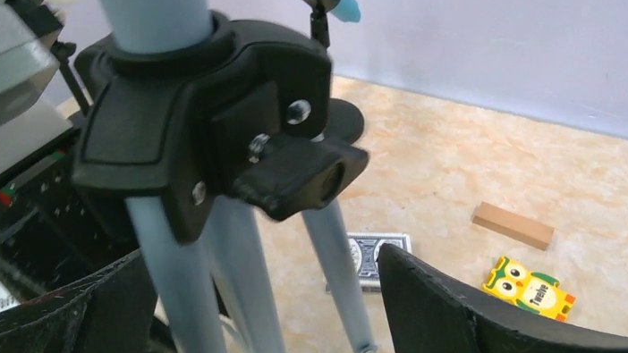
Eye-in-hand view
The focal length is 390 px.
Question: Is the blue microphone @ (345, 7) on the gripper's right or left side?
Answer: right

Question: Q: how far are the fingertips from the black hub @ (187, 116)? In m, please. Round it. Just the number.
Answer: 0.07

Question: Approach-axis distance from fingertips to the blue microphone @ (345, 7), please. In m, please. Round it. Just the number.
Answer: 0.41

